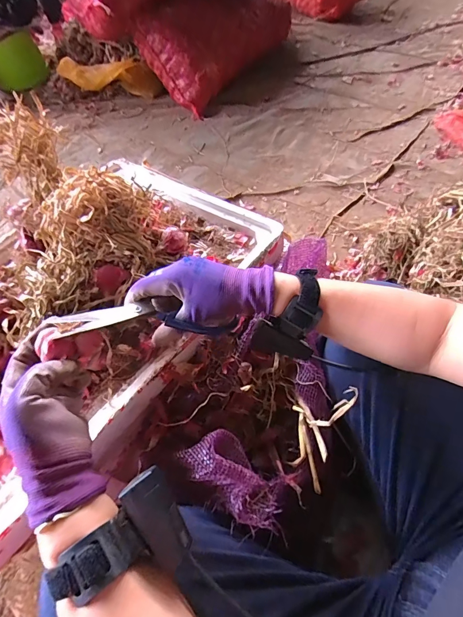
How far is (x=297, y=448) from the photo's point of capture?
445mm

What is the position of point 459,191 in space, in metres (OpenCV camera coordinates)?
(0.642, -0.331, 0.982)

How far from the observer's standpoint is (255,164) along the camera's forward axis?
1286mm

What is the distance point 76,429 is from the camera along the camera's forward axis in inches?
11.77

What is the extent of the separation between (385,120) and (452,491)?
1.541 meters

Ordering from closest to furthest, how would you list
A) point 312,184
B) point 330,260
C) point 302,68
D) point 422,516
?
point 422,516 < point 330,260 < point 312,184 < point 302,68

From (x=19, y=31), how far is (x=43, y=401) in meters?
1.983

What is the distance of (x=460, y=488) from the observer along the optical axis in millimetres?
374

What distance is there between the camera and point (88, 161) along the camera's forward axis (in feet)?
4.542

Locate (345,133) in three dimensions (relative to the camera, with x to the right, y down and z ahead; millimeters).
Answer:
(459, -705, 1400)

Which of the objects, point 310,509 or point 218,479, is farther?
point 310,509

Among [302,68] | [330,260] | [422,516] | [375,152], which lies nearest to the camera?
[422,516]

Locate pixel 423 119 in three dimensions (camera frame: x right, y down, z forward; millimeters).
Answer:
(784, -773, 1419)

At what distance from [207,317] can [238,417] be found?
0.192m

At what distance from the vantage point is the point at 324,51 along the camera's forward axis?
1847mm

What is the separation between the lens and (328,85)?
159.9 centimetres

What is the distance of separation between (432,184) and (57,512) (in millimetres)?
1347

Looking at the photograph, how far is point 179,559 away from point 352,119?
166.8 centimetres

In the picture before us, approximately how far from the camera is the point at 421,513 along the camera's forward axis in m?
0.382

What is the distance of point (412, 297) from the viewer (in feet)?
1.205

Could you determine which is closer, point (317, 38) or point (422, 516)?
point (422, 516)

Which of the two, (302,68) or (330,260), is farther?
(302,68)
